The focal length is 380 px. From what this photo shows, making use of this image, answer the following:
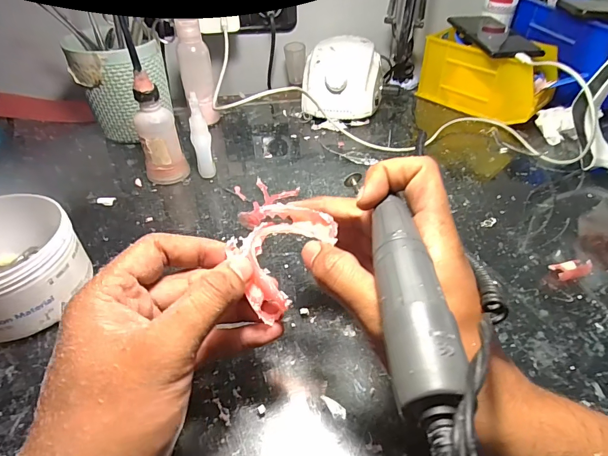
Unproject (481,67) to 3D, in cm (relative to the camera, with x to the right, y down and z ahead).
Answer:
(23.6, -21.4, 49.1)

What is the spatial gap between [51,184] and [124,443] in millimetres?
346

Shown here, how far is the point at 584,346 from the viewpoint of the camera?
0.264 metres

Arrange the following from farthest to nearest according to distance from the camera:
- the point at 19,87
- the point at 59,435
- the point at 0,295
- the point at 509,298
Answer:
the point at 19,87 → the point at 509,298 → the point at 0,295 → the point at 59,435

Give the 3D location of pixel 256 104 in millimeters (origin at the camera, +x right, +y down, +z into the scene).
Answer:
(-67, -179, 558)

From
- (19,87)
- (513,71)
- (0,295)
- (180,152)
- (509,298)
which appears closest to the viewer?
(0,295)

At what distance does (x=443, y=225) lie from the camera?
0.188 meters

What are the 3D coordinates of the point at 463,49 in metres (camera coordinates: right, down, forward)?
(0.214, -0.240, 0.497)

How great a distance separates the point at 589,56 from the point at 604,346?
0.420 metres

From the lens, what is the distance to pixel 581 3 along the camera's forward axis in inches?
23.78

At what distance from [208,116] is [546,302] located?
426 mm

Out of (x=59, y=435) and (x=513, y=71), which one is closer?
(x=59, y=435)

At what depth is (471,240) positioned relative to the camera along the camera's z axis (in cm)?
34.6

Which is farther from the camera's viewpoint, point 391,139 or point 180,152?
point 391,139

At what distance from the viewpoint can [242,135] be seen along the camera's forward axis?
495mm

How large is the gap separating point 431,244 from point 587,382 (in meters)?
0.172

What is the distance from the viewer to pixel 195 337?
17.0 cm

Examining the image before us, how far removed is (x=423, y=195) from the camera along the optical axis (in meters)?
0.194

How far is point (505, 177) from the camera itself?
42.0 cm

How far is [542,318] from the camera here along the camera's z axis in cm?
28.1

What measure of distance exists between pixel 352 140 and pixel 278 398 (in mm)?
328

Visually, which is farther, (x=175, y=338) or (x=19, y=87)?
(x=19, y=87)
